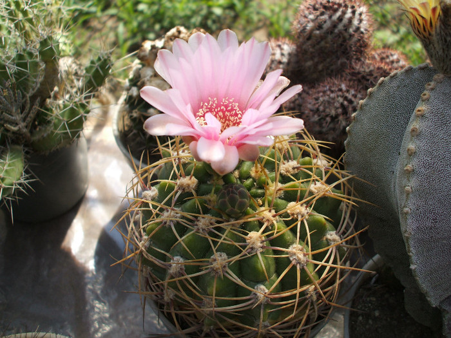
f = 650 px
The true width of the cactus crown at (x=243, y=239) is 9.0 centimetres.
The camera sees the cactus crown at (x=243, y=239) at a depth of 24.7 centimetres.
